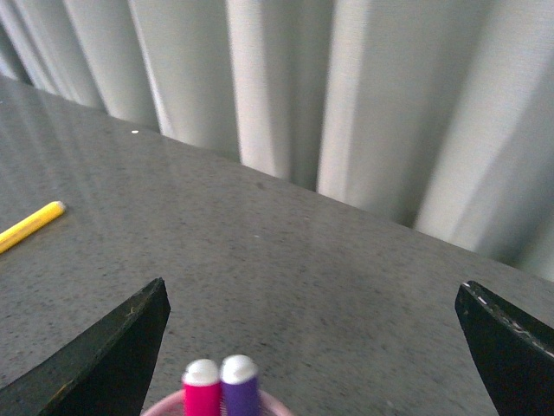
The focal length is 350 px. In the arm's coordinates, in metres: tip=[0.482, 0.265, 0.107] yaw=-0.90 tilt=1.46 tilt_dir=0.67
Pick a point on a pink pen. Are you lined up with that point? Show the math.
Pink pen: at (202, 394)
Spot straight below the gripper: below the image
Gap right in the image ≈ -0.040 m
Gap up in the image ≈ 0.000 m
Image right, in the arm's axes = (cos(yaw), sin(yaw)) = (cos(-0.90), sin(-0.90)) = (0.622, -0.783)
Image up, in the arm's axes = (-sin(yaw), cos(yaw)) = (0.783, 0.622)
Move = gap right * image right + gap up * image up = -0.040 * (0.622, -0.783) + 0.000 * (0.783, 0.622) = (-0.025, 0.031) m
Goal = tip + move = (0.482, 0.265) + (-0.025, 0.031) = (0.457, 0.296) m
Length of the move = sqrt((-0.025)^2 + 0.031^2) = 0.040 m
Lined up (within 0.02 m)? 0.040 >= 0.02, so no
